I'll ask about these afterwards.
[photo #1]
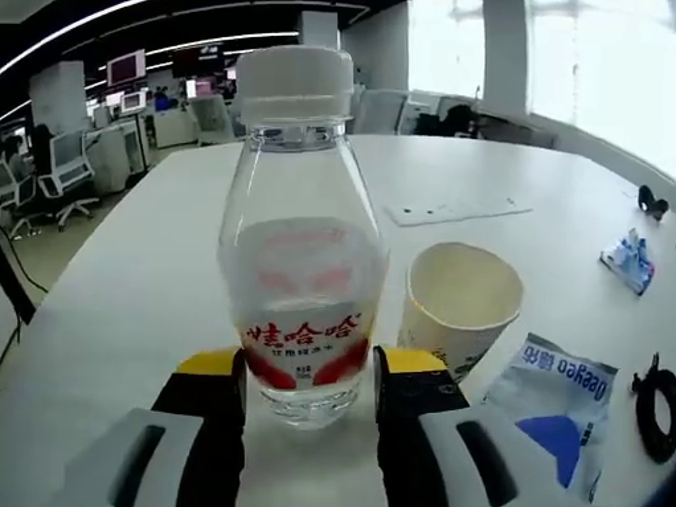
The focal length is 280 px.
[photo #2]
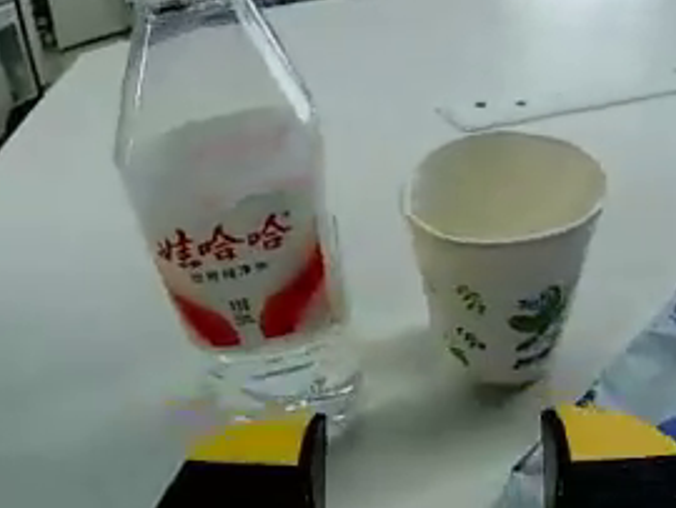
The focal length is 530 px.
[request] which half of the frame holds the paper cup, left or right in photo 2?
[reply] Right
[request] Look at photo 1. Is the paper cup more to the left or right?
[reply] Right
